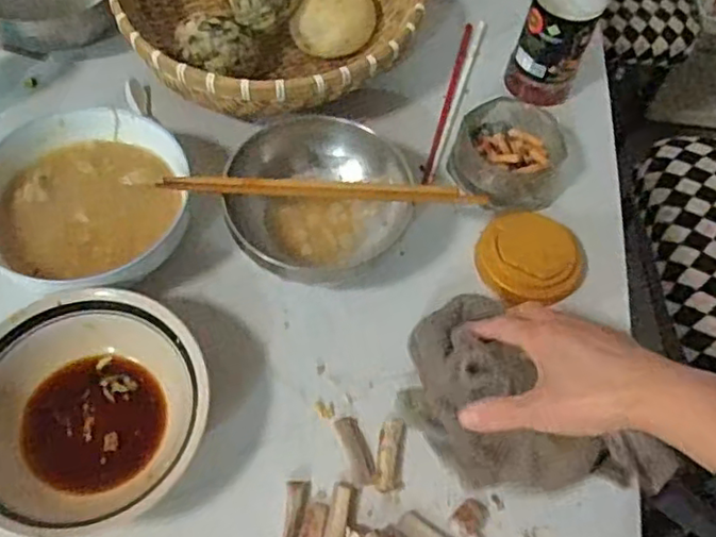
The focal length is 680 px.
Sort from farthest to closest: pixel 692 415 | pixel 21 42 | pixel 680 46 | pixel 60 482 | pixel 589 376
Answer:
pixel 680 46 > pixel 21 42 > pixel 60 482 > pixel 589 376 > pixel 692 415

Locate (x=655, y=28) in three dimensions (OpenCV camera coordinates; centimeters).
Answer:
(55.0, -44.5, 125.2)

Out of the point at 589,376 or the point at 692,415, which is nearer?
the point at 692,415

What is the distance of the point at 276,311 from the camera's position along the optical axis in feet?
1.855

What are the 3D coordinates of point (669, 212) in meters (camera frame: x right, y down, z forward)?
(0.458, -0.084, 1.008)

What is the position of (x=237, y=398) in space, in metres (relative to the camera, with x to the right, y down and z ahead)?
(-0.094, 0.101, 0.527)

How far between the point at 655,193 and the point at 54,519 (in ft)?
3.003

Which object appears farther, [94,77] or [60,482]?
[94,77]

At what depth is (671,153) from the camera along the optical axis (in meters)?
1.054

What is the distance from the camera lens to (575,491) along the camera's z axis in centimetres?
50.3

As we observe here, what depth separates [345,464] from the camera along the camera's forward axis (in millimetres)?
503

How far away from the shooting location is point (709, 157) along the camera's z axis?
3.431 feet

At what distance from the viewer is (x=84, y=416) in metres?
0.493

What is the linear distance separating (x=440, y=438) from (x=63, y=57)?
21.19 inches

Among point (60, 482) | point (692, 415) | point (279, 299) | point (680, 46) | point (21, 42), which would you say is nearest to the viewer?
point (692, 415)

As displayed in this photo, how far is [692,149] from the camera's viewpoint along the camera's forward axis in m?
1.063

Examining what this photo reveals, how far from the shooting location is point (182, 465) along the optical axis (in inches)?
17.69

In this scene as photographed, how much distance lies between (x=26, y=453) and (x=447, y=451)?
297mm

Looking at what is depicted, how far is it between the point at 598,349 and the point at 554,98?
0.365 meters

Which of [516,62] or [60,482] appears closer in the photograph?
[60,482]

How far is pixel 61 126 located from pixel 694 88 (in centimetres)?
173.0

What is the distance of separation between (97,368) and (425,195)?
0.288 m

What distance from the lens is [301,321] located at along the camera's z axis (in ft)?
1.843
